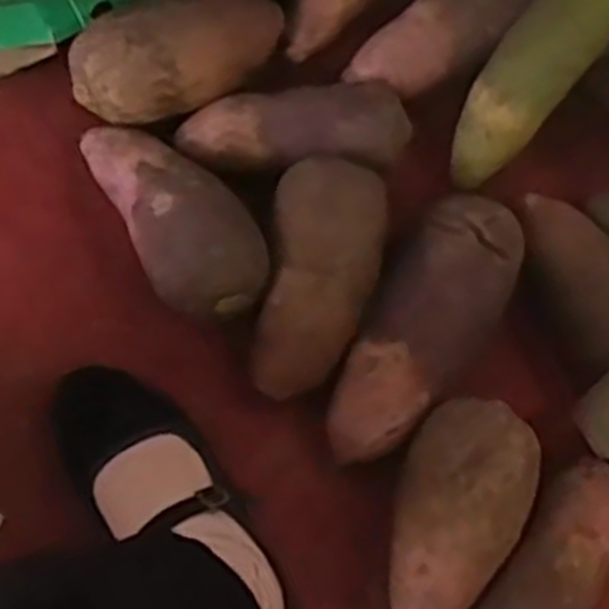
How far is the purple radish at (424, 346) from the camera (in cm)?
67.7
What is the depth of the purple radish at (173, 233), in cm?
70.3
